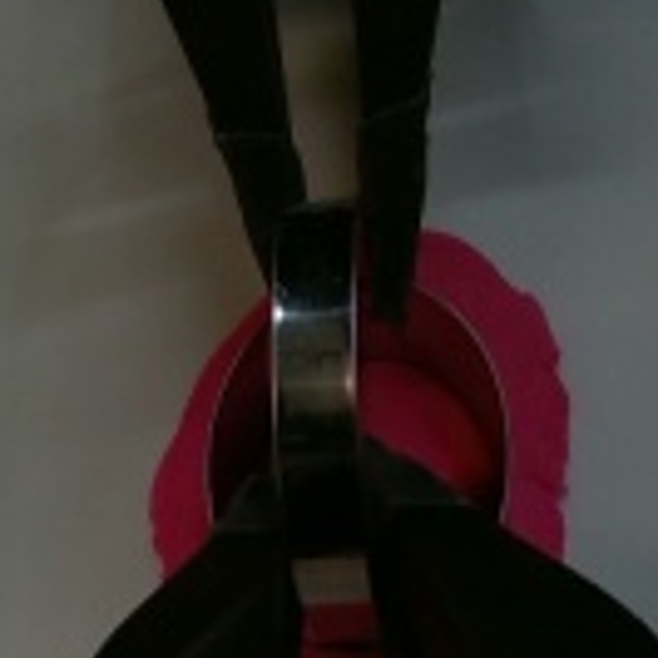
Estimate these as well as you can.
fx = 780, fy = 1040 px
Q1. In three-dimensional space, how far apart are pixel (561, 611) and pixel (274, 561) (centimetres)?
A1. 3.9 cm

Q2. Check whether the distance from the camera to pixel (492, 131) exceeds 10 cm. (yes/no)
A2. yes

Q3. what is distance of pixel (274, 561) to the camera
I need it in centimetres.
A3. 10.7 cm

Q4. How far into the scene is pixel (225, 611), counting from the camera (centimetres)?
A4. 9.5 cm

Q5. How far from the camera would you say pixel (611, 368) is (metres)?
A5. 0.207 m

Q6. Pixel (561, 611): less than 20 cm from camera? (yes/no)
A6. yes

